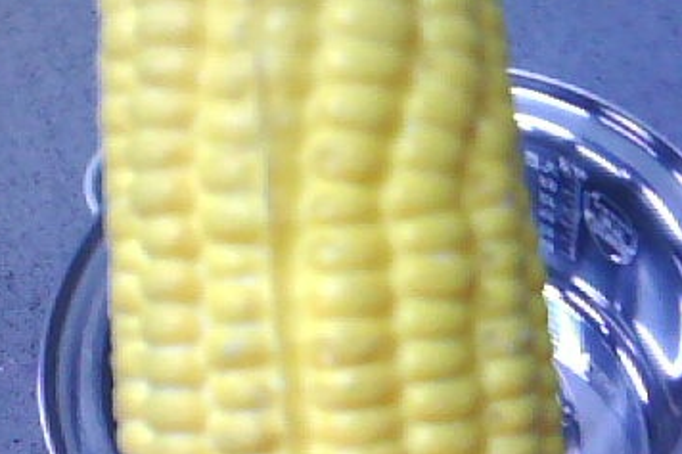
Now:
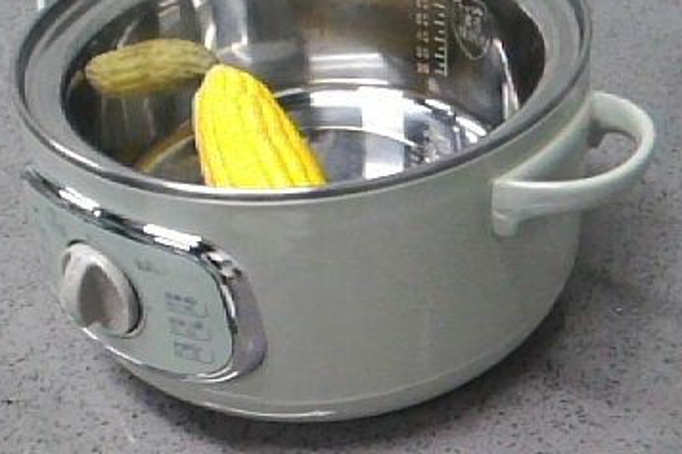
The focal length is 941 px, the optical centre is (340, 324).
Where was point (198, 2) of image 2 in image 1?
hidden
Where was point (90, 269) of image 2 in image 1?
out of view
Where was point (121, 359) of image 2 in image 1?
out of view
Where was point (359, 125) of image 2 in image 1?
hidden
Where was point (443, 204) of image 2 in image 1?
out of view
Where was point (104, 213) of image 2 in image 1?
out of view
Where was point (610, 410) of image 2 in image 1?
out of view
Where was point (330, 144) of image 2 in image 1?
hidden
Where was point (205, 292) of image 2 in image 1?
out of view
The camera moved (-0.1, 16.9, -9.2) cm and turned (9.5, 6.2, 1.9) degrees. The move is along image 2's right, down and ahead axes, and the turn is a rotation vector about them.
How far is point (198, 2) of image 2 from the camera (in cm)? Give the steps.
In image 1: hidden, so can't triangulate
Depth by eye ~ 47.2 cm
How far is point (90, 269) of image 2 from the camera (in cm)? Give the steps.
In image 1: out of view, so can't triangulate
Depth by eye ~ 34.8 cm
